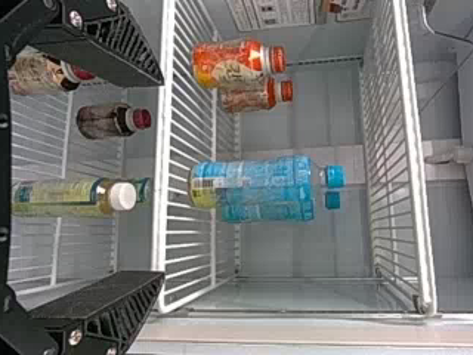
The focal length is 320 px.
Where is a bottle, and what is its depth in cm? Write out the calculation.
Position in the image: (86, 197)
Edge pixels: (74, 181), (74, 215)
Size in the image = 215 − 181 = 34 px
Actual size ≈ 5.0 cm
Depth = focal length × actual size / size in the image = 320 × 5.0 / 34 = 47.1 cm
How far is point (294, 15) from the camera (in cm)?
56.1
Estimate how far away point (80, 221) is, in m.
0.627
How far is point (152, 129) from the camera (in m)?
0.753
